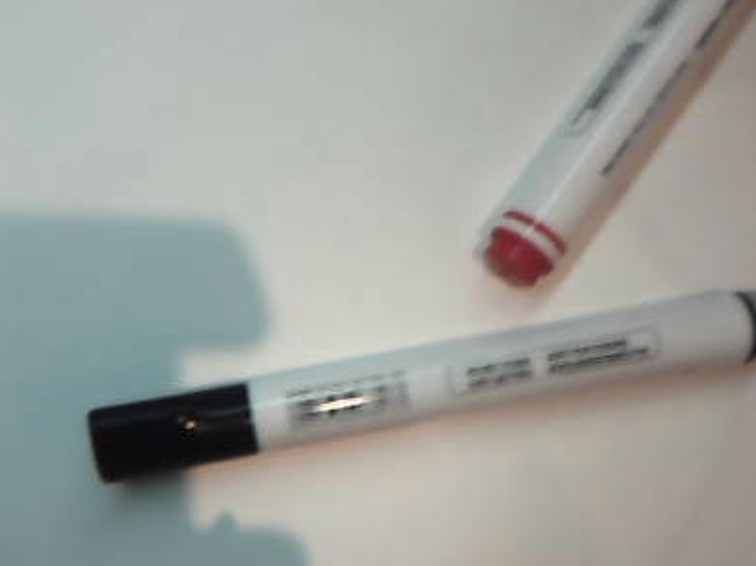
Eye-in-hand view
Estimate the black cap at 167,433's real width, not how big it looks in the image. around 14 millimetres
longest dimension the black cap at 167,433 around 30 millimetres
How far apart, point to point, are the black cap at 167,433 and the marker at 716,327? around 114 millimetres
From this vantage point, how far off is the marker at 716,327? around 182 millimetres
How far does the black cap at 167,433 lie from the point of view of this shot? around 169 millimetres
